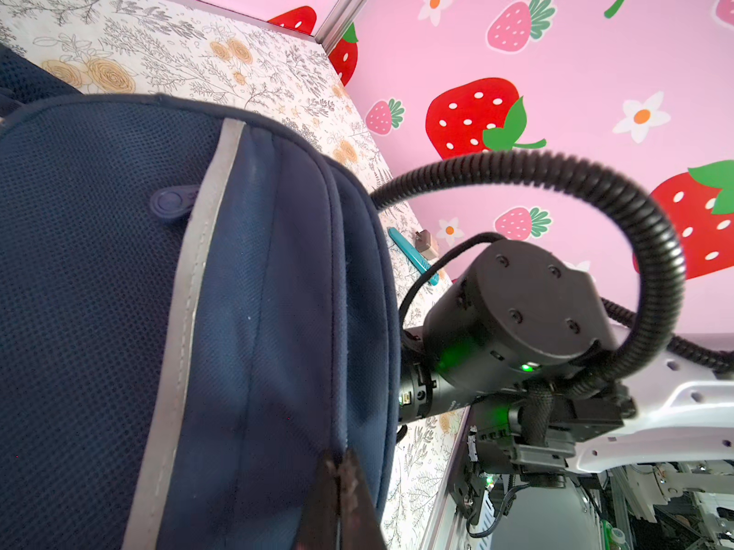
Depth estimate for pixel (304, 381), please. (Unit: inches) Around 4.0 inches.
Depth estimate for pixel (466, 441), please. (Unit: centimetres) Around 50.6 centimetres.
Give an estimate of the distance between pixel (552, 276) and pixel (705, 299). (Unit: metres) Around 0.648 metres.
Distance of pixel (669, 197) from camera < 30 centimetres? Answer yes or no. No.
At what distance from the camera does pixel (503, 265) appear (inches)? Around 5.8 inches.
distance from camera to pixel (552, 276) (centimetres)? Around 15.3 centimetres.
